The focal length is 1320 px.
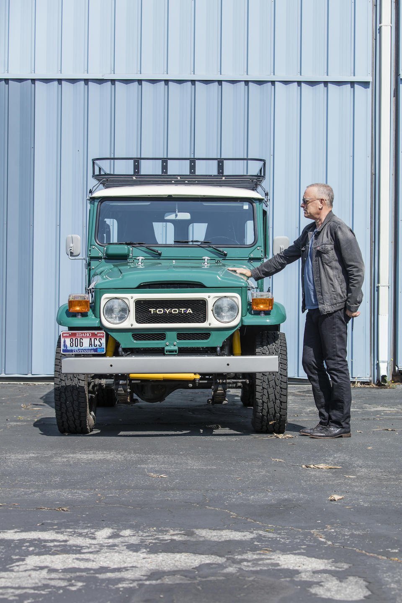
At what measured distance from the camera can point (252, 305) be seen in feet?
34.7

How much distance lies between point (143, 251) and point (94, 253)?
1.93 ft

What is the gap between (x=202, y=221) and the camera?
40.9 feet

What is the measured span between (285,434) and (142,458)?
2.13 m

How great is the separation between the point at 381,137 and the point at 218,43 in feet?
8.69

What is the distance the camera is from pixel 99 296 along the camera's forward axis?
34.5ft

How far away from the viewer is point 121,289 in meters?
10.4

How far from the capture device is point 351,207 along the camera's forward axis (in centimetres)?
1843

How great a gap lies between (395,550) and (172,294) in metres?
5.01

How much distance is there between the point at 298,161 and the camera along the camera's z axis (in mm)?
18391

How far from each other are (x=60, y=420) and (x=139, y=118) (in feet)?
27.9

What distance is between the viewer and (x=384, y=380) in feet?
59.4

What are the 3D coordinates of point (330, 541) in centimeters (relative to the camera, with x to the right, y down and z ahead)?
(57, 106, 580)

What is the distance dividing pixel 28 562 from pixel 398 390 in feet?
41.3

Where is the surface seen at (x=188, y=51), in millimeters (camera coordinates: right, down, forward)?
(-173, -3507, 18486)

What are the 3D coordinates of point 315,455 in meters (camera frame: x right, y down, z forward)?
(0.82, 1.10, 9.39)

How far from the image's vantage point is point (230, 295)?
411 inches

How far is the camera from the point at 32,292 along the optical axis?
60.2 feet

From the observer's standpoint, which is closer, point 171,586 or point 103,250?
point 171,586

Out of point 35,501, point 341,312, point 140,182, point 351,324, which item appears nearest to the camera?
point 35,501

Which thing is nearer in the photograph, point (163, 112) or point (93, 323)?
point (93, 323)

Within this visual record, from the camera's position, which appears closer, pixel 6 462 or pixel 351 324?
pixel 6 462

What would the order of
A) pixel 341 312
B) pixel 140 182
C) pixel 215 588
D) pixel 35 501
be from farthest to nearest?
pixel 140 182
pixel 341 312
pixel 35 501
pixel 215 588
